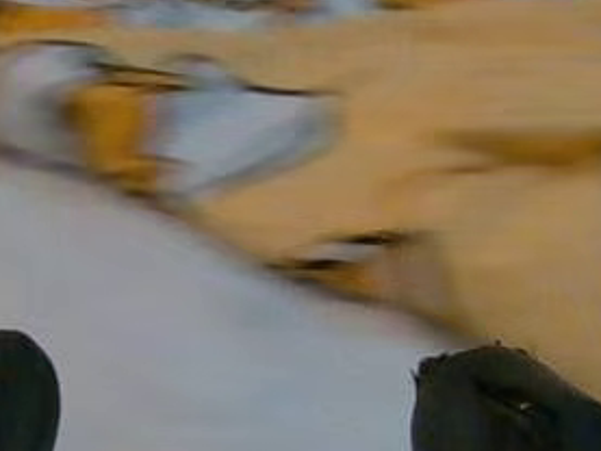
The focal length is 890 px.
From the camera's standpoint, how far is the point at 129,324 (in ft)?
1.29

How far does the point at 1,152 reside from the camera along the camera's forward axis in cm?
50.9

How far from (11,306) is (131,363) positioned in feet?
0.23

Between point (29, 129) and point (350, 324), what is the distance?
0.22 m

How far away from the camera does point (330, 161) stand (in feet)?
1.53

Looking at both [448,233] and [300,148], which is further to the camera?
[300,148]

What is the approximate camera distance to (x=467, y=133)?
0.43 metres

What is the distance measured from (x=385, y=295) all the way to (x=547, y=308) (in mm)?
70

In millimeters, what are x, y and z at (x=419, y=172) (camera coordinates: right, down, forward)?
(54, -24, 431)

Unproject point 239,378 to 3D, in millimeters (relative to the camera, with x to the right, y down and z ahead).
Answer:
(-26, 66, 374)

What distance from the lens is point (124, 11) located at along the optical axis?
2.175 feet

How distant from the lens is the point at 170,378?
0.37 metres

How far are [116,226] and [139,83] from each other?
90 mm

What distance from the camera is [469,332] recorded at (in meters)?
0.38

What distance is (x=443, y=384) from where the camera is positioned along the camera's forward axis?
0.10m

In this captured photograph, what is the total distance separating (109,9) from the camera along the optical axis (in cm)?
67.3

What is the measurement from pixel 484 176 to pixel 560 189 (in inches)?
1.30

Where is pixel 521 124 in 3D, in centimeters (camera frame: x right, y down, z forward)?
(9.9, -4.5, 42.7)

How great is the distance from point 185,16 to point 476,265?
1.163 ft
